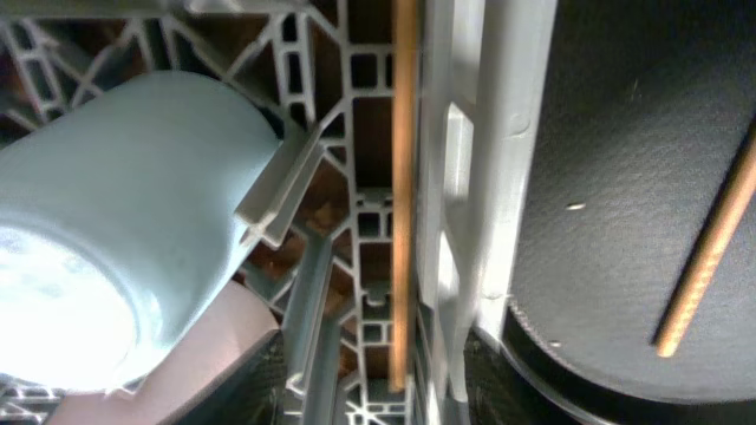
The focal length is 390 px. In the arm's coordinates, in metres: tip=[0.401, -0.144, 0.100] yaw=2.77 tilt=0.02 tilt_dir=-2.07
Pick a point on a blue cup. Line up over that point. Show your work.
Blue cup: pixel (119, 237)
Going straight down, the gripper lands at: (377, 205)
Gap right in the picture ≈ -0.056 m
Gap up in the picture ≈ 0.031 m (as if seen from straight overhead; perspective puts the point's pixel below the landing spot)
Picture right, in the arm's axes = (cos(yaw), sin(yaw)) = (cos(2.77), sin(2.77)) = (-0.932, 0.363)
Picture up, in the arm's axes = (-sin(yaw), cos(yaw)) = (-0.363, -0.932)
Move = gap right × picture right + gap up × picture up = -0.056 × (-0.932, 0.363) + 0.031 × (-0.363, -0.932) = (0.041, -0.049) m
Goal = tip + move = (0.401, -0.144) + (0.041, -0.049) = (0.442, -0.193) m
Length of the move = √(0.041² + (-0.049)²) = 0.064 m
Lined up already (within 0.02 m)? 0.064 ≥ 0.02, so no
